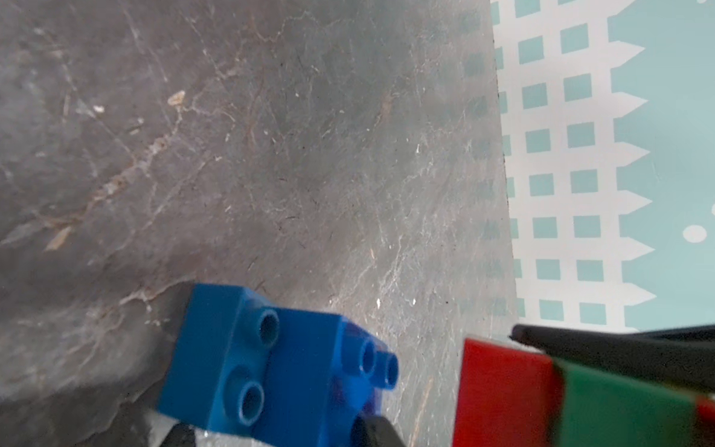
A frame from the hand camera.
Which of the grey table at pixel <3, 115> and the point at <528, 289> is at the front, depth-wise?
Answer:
the grey table at pixel <3, 115>
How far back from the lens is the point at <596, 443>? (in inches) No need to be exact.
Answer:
4 inches
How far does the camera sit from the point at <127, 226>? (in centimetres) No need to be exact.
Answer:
9 centimetres
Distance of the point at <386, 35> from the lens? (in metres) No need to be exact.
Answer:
0.25 metres
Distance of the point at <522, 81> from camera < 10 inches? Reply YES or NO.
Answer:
NO
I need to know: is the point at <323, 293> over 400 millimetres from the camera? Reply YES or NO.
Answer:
NO
